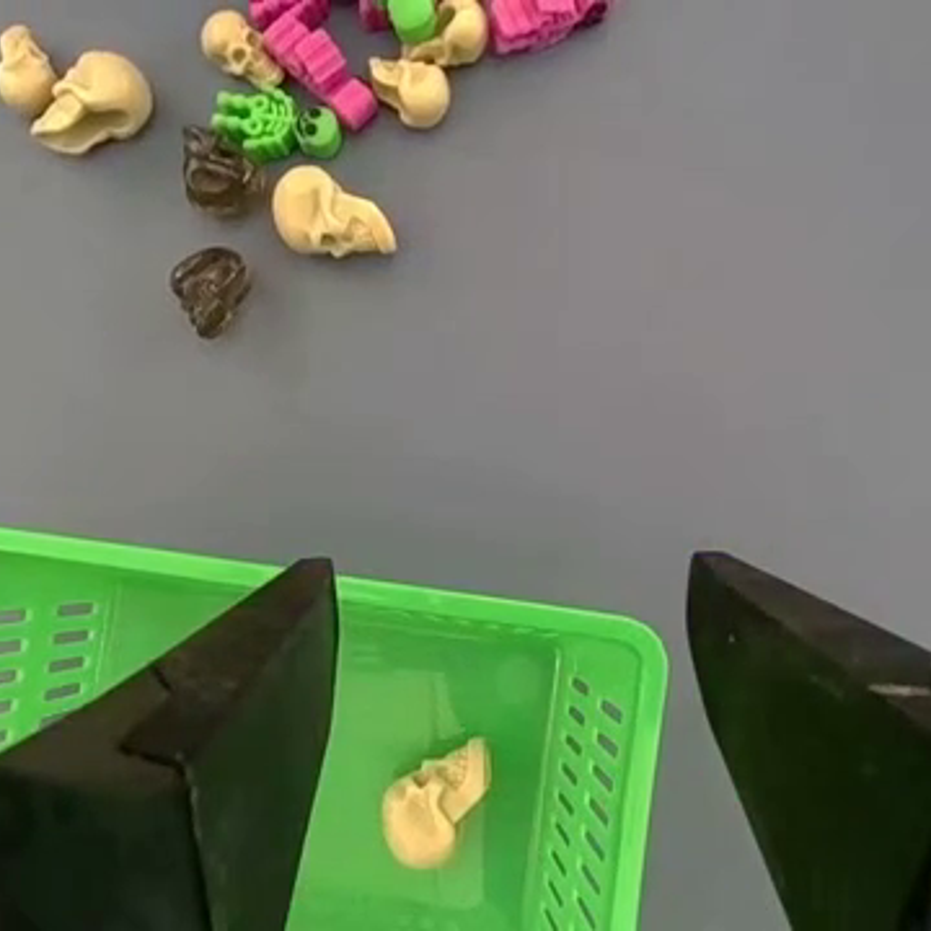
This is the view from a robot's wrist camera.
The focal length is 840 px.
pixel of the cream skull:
(435,802)
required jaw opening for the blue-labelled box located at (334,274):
Not in view.
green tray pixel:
(50,645)
